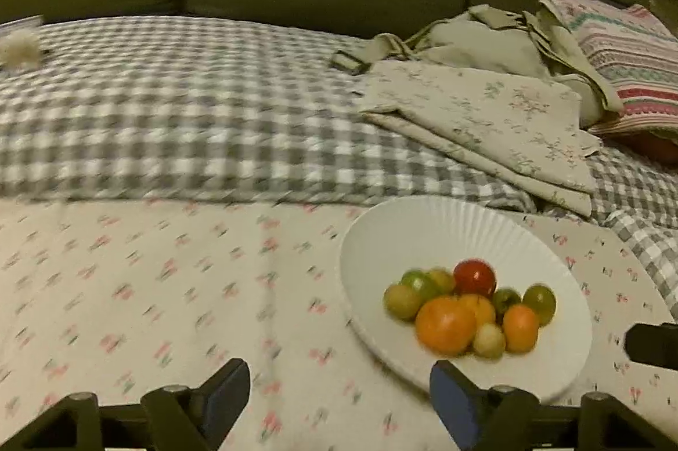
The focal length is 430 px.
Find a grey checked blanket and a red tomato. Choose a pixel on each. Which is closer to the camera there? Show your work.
Grey checked blanket: at (161, 126), depth ≈ 37.5 cm
Red tomato: at (474, 275), depth ≈ 33.1 cm
Compare the depths: 33.1 < 37.5
Closer: red tomato
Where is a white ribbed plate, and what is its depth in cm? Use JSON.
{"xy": [468, 231], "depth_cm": 38.0}
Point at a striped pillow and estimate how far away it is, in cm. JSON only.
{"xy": [642, 62], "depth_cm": 51.4}
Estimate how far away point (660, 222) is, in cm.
50.4
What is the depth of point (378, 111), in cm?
43.0
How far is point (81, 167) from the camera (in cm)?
34.9
